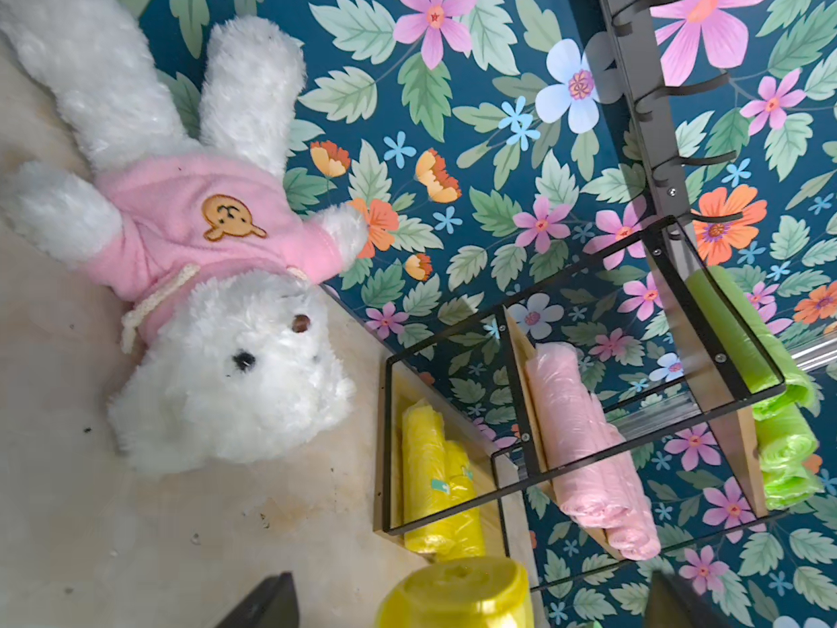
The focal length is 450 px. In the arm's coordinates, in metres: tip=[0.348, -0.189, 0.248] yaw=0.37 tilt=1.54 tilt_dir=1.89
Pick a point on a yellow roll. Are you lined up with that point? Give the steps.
Yellow roll: at (423, 424)
Spot straight below the gripper: left of the image
Error right in the image ~ 0.175 m
Error up in the image ~ 0.339 m
Image right, in the arm's axes = (cos(yaw), sin(yaw)) = (cos(0.37), sin(0.37)) = (0.932, 0.362)
Image up, in the arm's axes = (-sin(yaw), cos(yaw)) = (-0.362, 0.932)
Move = error right * image right + error up * image up = 0.175 * (0.932, 0.362) + 0.339 * (-0.362, 0.932) = (0.040, 0.379) m
Goal = tip + move = (0.348, -0.189) + (0.040, 0.379) = (0.388, 0.190) m
Length of the move = sqrt(0.040**2 + 0.379**2) = 0.381 m
Lined up (within 0.02 m)? 0.381 >= 0.02, so no
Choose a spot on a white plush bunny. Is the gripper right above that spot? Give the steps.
White plush bunny: at (181, 227)
Spot straight below the gripper: left of the image
Error right in the image ~ -0.099 m, ignoring height (the point only appears right of the landing spot because of the viewpoint)
Error up in the image ~ 0.223 m
Image right, in the arm's axes = (cos(yaw), sin(yaw)) = (cos(0.37), sin(0.37)) = (0.932, 0.362)
Image up, in the arm's axes = (-sin(yaw), cos(yaw)) = (-0.362, 0.932)
Move = error right * image right + error up * image up = -0.099 * (0.932, 0.362) + 0.223 * (-0.362, 0.932) = (-0.173, 0.172) m
Goal = tip + move = (0.348, -0.189) + (-0.173, 0.172) = (0.175, -0.017) m
Length of the move = sqrt((-0.173)**2 + 0.172**2) = 0.244 m
Lined up (within 0.02 m)? 0.244 >= 0.02, so no
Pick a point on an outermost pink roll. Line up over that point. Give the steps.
Outermost pink roll: at (593, 499)
Spot straight below the gripper: left of the image
Error right in the image ~ 0.227 m
Error up in the image ~ 0.209 m
Image right, in the arm's axes = (cos(yaw), sin(yaw)) = (cos(0.37), sin(0.37)) = (0.932, 0.362)
Image up, in the arm's axes = (-sin(yaw), cos(yaw)) = (-0.362, 0.932)
Move = error right * image right + error up * image up = 0.227 * (0.932, 0.362) + 0.209 * (-0.362, 0.932) = (0.136, 0.277) m
Goal = tip + move = (0.348, -0.189) + (0.136, 0.277) = (0.484, 0.088) m
Length of the move = sqrt(0.136**2 + 0.277**2) = 0.309 m
Lined up already (within 0.02 m)? 0.309 >= 0.02, so no
